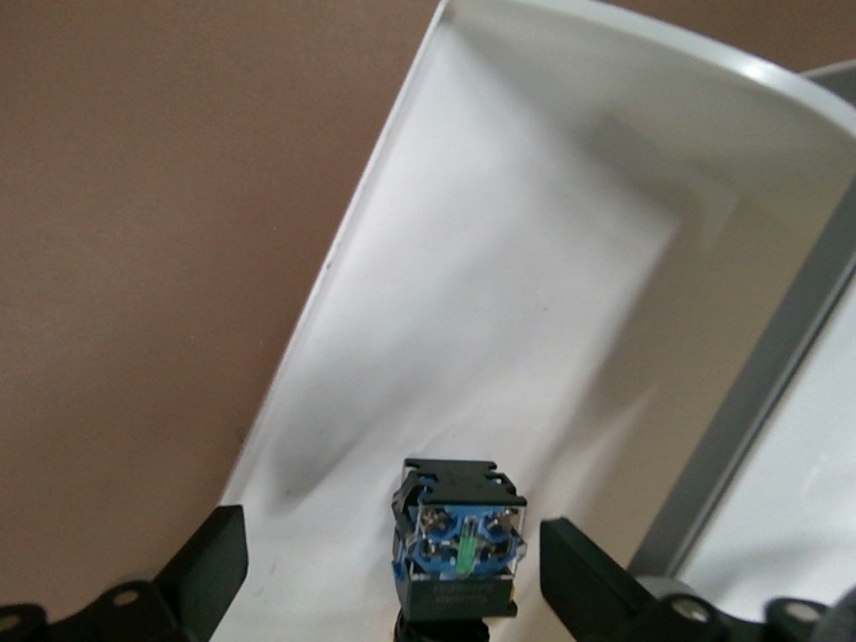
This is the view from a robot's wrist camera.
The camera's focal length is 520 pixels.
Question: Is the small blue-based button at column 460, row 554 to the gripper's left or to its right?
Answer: right

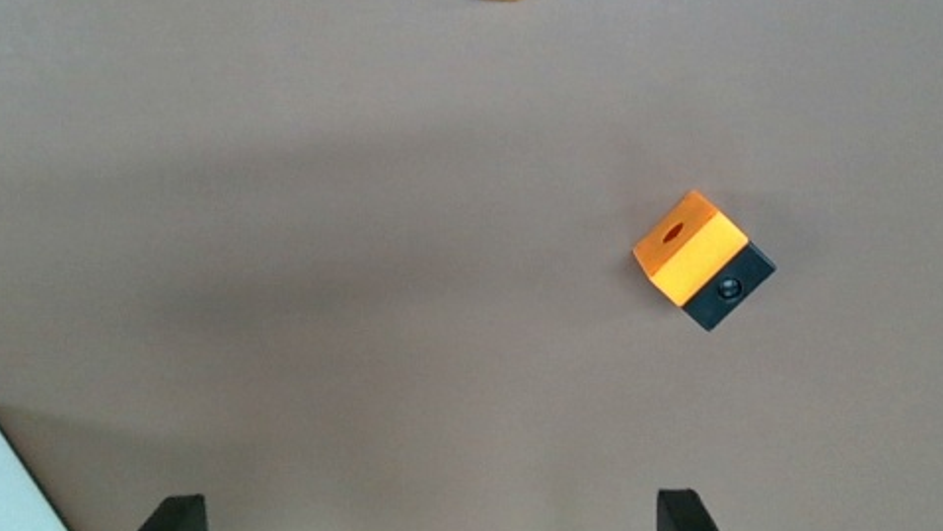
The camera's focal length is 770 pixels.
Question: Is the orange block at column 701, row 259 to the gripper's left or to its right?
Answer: right

